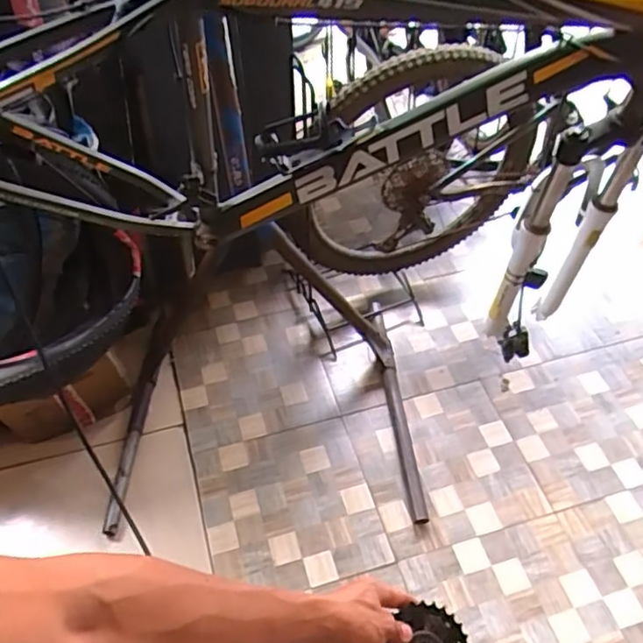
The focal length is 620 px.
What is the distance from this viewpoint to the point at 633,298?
191.5 centimetres

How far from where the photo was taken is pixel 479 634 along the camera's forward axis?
1291 mm

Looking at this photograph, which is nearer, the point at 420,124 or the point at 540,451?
the point at 420,124

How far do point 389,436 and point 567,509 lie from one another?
17.85 inches

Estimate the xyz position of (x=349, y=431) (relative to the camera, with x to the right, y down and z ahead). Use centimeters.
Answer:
(7.2, 28.7, 160.8)

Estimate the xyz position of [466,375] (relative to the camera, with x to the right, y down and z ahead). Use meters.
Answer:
(0.403, 0.150, 1.717)

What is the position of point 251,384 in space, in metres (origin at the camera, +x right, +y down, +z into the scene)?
(-0.192, 0.172, 1.697)

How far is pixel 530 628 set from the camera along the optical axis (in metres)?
1.301

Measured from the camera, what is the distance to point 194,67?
0.731 meters

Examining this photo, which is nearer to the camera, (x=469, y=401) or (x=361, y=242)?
(x=469, y=401)

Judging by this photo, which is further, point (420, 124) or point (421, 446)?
point (421, 446)

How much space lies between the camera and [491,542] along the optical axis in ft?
4.667

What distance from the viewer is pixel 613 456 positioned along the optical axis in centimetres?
155.3

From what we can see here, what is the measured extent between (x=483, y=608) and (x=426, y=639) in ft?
2.610

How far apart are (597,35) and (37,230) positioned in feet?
3.796

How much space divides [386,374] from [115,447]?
735 mm

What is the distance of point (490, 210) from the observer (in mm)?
1797

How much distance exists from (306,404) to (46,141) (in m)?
0.962

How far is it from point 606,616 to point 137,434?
3.819 feet

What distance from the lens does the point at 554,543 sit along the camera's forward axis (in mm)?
1414

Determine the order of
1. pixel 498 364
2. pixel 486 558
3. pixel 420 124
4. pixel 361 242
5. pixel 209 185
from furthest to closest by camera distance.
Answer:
pixel 361 242, pixel 498 364, pixel 486 558, pixel 209 185, pixel 420 124

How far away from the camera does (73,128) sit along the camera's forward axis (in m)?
1.324

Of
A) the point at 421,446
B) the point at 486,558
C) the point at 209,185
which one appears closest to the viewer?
the point at 209,185
